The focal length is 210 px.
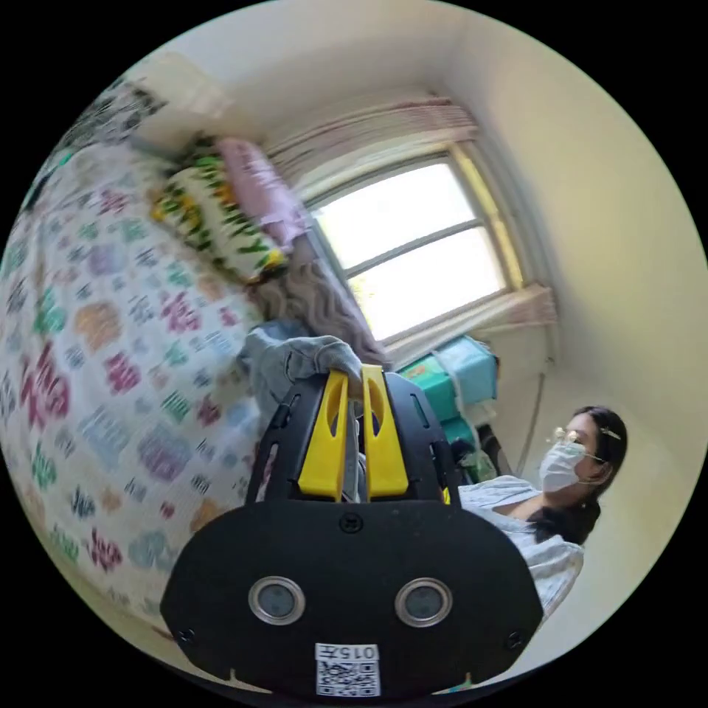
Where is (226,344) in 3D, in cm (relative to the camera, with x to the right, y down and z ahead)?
(-57.8, -7.1, 79.6)

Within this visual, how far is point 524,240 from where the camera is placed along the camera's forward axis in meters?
1.209

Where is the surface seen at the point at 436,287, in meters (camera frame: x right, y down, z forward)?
(0.666, -0.624, 1.632)

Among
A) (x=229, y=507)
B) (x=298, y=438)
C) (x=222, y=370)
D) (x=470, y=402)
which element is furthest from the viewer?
(x=470, y=402)

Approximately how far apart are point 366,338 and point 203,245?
1116mm

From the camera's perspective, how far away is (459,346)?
1.234 m

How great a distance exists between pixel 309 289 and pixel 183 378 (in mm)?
896

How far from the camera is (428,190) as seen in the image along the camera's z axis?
1314 mm

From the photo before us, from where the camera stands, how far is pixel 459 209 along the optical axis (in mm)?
1353

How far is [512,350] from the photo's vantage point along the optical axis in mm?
1433

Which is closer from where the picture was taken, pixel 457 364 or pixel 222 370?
pixel 222 370

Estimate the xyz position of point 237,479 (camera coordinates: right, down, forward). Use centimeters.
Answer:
(-40.8, 39.8, 55.4)

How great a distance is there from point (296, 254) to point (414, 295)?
0.998m

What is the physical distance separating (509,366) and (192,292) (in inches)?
85.90

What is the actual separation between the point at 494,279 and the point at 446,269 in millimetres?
486

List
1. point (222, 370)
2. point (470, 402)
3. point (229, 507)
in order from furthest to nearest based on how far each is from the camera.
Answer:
1. point (470, 402)
2. point (222, 370)
3. point (229, 507)

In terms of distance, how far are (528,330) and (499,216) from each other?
98.6 cm

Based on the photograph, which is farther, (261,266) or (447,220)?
(447,220)

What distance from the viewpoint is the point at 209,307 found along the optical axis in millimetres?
766

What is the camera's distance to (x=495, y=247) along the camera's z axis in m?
1.389

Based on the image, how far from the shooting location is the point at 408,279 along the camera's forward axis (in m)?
1.623

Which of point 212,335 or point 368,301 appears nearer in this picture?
point 212,335

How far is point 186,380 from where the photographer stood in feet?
1.771
